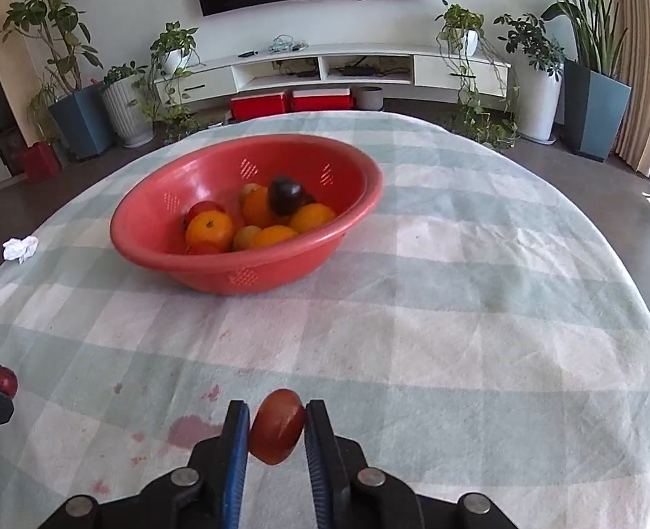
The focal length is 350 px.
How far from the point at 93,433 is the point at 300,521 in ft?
0.44

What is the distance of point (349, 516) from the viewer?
0.07 meters

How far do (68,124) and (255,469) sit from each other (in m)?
2.78

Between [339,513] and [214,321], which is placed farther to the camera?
[214,321]

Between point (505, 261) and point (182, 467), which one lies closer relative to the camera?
point (182, 467)

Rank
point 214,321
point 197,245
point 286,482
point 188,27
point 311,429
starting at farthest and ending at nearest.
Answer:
point 188,27
point 197,245
point 214,321
point 286,482
point 311,429

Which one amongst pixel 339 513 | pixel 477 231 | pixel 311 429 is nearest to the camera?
pixel 339 513

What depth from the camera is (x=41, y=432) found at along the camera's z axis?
15.2 cm

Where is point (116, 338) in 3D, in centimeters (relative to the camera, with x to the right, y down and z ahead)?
(-14.7, 4.9, 21.3)

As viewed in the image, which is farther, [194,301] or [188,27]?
[188,27]

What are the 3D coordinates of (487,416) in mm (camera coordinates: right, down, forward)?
(88, 75, 158)

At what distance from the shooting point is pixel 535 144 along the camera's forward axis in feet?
5.59

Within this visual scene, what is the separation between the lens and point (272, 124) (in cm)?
51.2

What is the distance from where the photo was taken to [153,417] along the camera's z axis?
0.17 metres

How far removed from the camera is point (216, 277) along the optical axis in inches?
7.76

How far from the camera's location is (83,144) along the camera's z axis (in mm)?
2051

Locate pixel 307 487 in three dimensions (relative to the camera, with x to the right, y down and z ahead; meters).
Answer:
(-0.005, 0.101, 0.137)

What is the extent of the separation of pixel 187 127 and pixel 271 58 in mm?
658

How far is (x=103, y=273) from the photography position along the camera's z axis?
269 mm

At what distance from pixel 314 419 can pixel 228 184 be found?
0.27m

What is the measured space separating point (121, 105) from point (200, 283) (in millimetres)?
2310

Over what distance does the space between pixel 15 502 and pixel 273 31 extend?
2.41m

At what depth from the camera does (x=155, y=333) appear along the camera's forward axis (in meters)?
0.21
